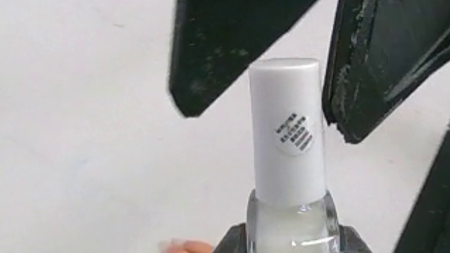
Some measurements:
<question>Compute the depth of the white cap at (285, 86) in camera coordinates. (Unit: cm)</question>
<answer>11.5 centimeters, roughly.</answer>
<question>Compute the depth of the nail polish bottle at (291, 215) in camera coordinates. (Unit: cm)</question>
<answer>13.1 centimeters, roughly.</answer>
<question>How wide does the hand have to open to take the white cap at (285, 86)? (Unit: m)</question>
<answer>It measures about 0.015 meters.</answer>
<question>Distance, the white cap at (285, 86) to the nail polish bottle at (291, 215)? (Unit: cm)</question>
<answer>The distance is about 3.2 centimeters.</answer>
